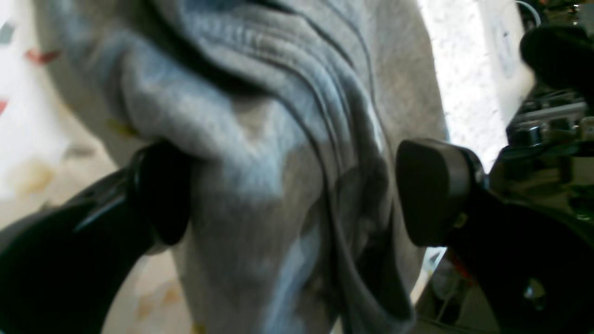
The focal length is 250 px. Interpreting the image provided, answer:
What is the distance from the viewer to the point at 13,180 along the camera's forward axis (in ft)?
0.23

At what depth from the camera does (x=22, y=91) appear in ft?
0.23

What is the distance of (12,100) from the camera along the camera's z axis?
70 millimetres

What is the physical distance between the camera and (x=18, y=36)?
0.07 m

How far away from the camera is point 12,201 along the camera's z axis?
0.07 meters

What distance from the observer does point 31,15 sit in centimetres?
7.3

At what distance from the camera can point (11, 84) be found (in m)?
0.07

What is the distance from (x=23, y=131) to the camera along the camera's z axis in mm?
71
